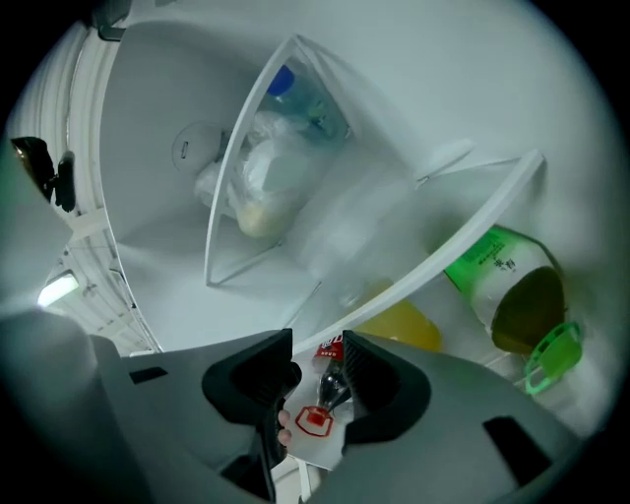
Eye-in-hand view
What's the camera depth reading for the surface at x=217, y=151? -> 27 cm
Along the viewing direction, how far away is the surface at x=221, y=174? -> 15 cm
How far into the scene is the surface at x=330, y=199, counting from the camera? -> 39 cm
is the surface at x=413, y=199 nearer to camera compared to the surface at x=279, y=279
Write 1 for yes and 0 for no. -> 1
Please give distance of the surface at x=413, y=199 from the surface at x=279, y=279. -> 40 cm
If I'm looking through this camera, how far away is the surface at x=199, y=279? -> 28 cm
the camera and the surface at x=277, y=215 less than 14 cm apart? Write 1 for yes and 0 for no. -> 0
